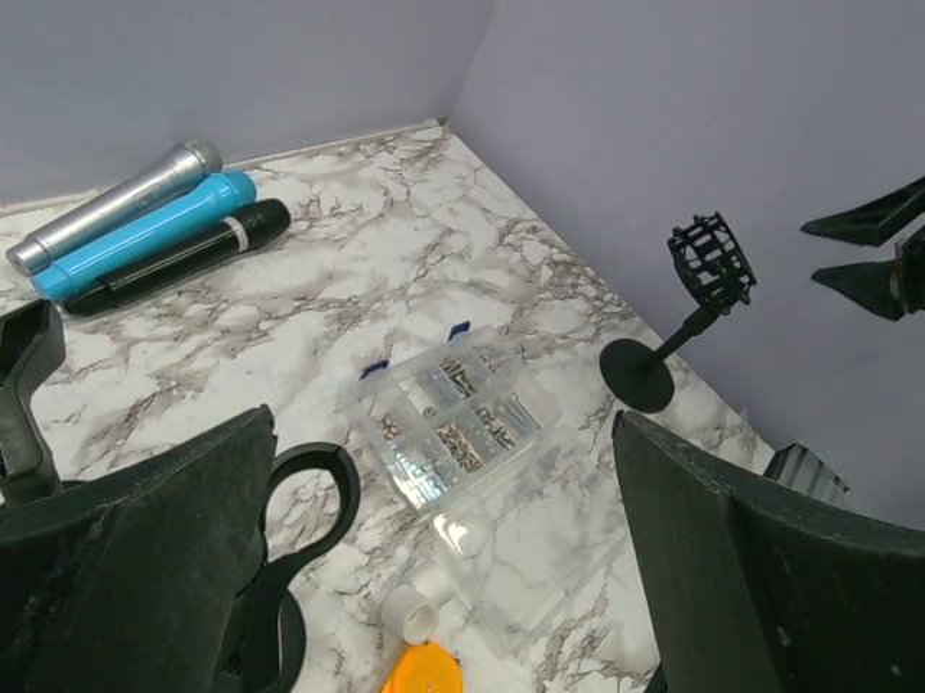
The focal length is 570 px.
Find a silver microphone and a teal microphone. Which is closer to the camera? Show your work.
Silver microphone: pixel (191, 162), depth ≈ 59.4 cm
Teal microphone: pixel (72, 275), depth ≈ 48.1 cm
Depths: 48.1 < 59.4
Answer: teal microphone
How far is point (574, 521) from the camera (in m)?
0.58
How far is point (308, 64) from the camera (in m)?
0.66
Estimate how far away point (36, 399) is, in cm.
44.1
